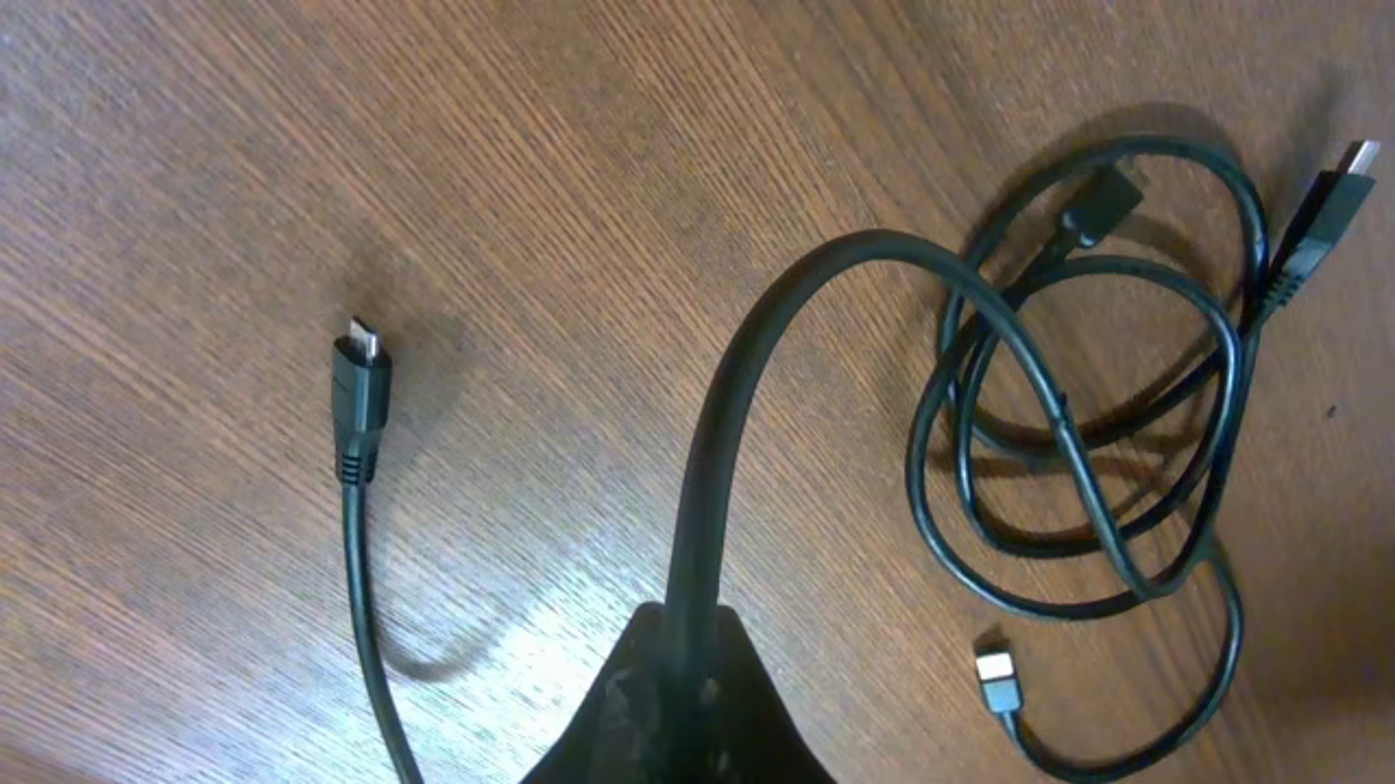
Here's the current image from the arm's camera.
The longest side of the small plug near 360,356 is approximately 42 millimeters.
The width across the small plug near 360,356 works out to 14 millimeters.
